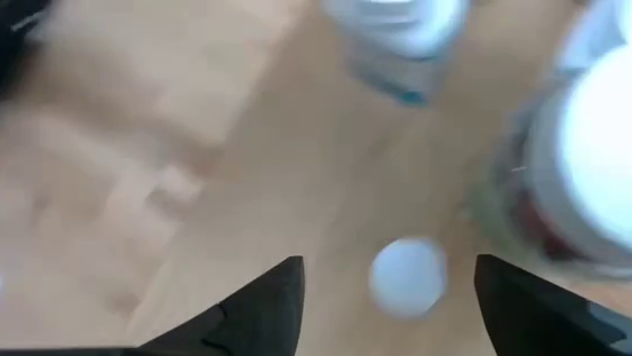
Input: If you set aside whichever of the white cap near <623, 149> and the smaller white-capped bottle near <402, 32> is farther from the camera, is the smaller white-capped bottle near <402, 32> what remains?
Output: no
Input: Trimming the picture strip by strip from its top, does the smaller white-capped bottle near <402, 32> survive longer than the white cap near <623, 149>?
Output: no
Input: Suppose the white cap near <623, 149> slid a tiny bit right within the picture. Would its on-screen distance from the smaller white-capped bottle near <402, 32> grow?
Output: yes
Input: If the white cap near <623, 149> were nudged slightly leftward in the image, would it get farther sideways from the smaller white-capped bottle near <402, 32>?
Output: no
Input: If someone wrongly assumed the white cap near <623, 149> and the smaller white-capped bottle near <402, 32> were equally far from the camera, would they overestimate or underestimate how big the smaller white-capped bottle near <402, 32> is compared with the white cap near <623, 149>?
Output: underestimate
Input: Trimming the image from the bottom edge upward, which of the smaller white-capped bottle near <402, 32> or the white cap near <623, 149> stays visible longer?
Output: the smaller white-capped bottle
